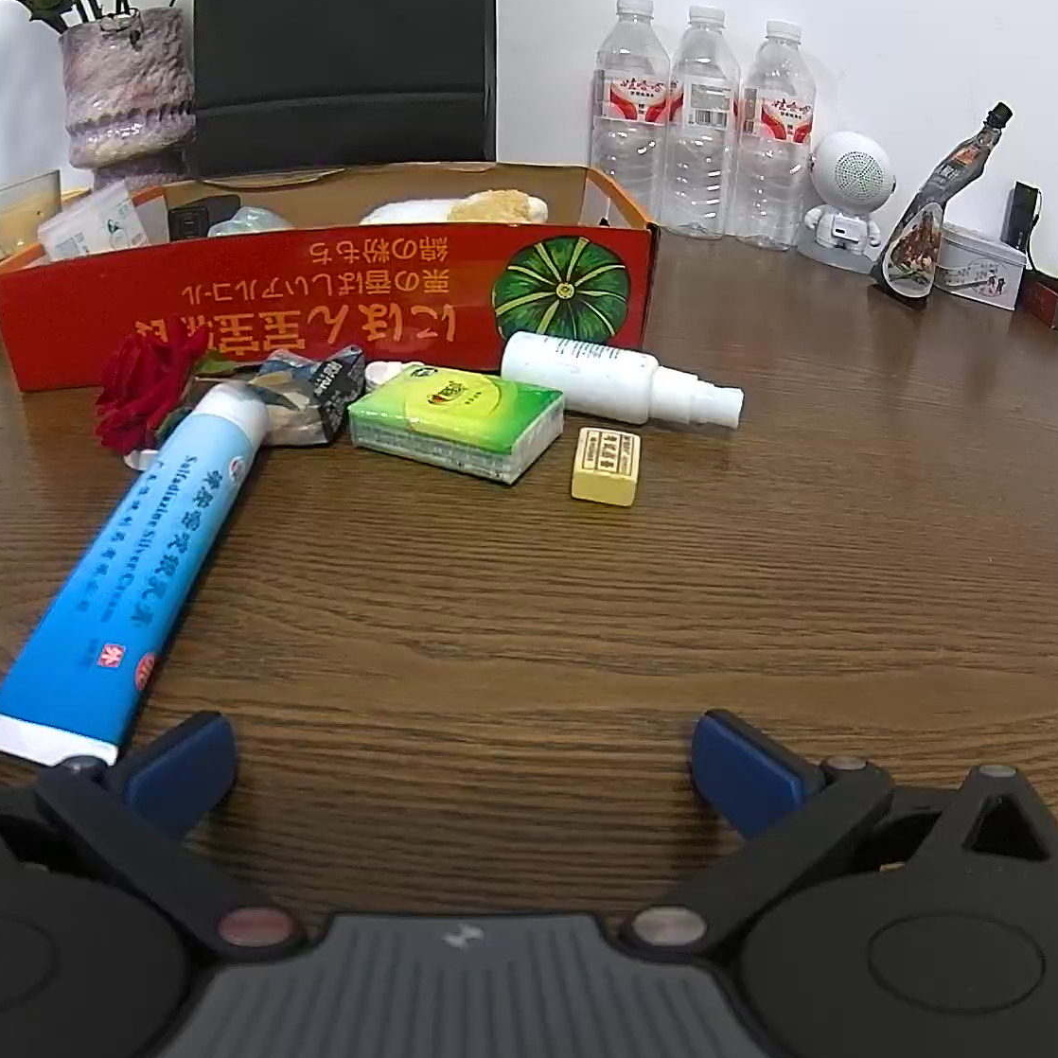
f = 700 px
If one person said the cream tube is left of the white spray bottle located at (615, 378) and another said the white spray bottle located at (615, 378) is left of the cream tube, which claim would be wrong, the second claim or the first claim?
Answer:
The second claim
If a printed copy of the photo were rotated by 180 degrees once, where would the red box located at (324, 298) be, left or right?
Answer:
Right
Suppose another picture is butted against this photo's right edge. Is the crumpled wrapper nearer that shared border than the opposite edge?
Answer:
No
If this photo were printed on clear film and viewed from the front, would the yellow eraser be on the left or right of the cream tube?
Answer:
Right
Sweeping across the picture rightward, which of the yellow eraser or the crumpled wrapper gets touched last?
Answer:
The yellow eraser
